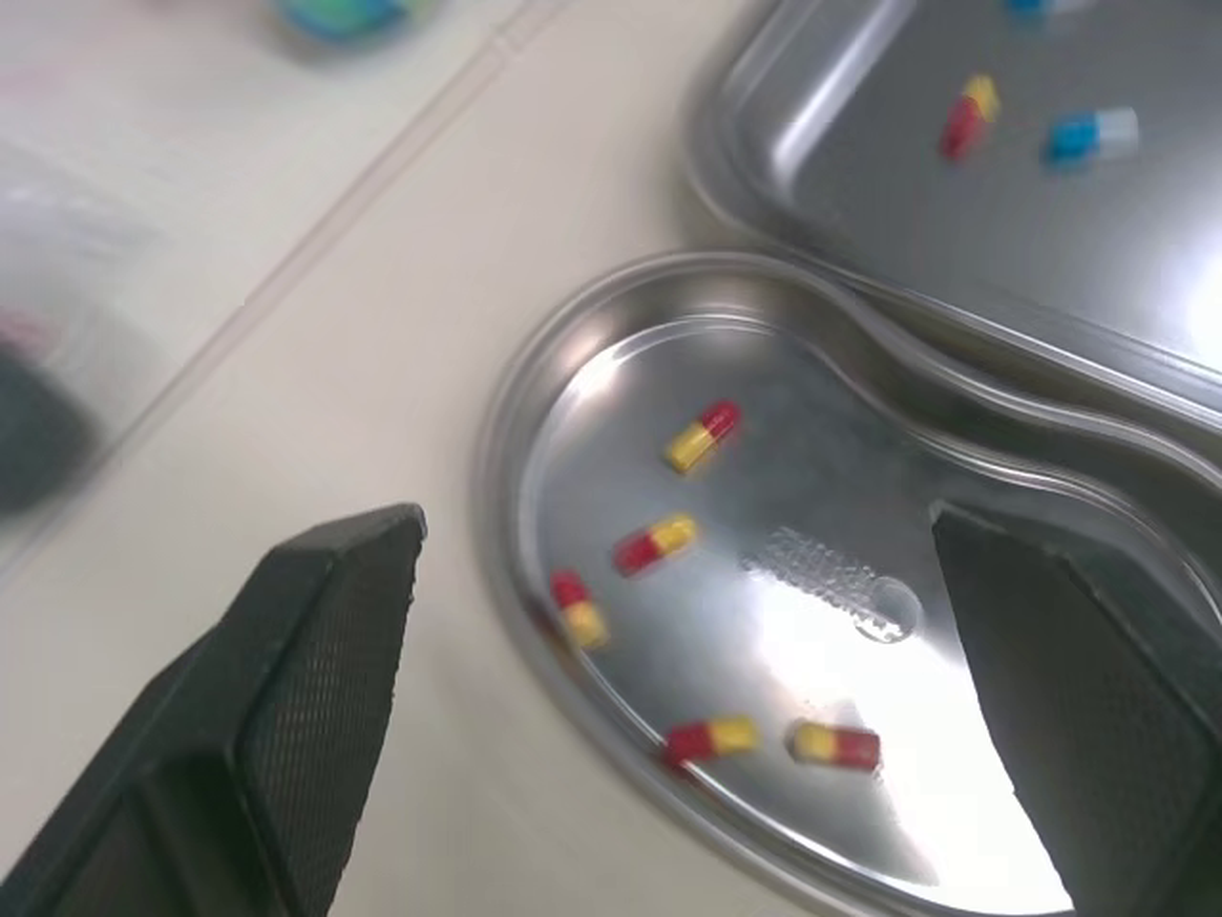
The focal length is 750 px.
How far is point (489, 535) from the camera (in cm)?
17.1
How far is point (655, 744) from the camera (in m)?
0.16
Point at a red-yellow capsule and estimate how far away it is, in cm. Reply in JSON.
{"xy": [690, 447], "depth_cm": 18.8}
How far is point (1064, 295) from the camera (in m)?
0.19
